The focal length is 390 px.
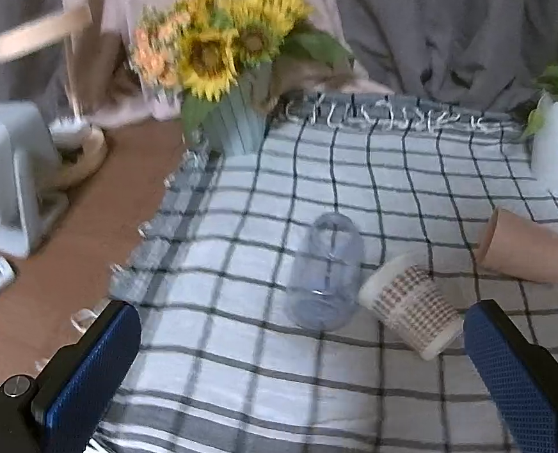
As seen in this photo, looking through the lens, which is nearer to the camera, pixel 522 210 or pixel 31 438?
pixel 31 438

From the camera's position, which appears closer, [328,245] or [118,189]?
[328,245]

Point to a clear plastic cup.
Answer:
(327,273)

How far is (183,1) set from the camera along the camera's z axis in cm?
46.9

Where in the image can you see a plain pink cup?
[525, 252]

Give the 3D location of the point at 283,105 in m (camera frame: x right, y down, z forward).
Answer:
(0.007, -0.227, 0.717)

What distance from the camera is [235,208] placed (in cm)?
54.7

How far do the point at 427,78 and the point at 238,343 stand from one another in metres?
0.560

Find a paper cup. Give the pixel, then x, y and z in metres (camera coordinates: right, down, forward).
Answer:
(413,312), at (0.122, 0.081, 0.341)

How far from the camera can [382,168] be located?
0.598 m

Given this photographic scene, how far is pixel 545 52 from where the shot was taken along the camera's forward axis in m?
0.532

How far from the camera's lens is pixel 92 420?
0.079m

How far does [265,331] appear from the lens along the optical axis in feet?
1.304

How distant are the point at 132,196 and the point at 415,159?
0.461 metres

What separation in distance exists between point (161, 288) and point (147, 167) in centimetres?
28.2

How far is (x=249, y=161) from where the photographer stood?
634 mm

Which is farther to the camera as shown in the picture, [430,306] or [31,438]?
[430,306]

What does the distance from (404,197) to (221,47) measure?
324mm

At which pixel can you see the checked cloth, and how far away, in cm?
(243,372), 36.4 cm

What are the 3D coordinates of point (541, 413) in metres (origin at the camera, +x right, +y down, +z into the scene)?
(0.053, 0.040, 0.062)

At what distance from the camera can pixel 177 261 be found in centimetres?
47.8
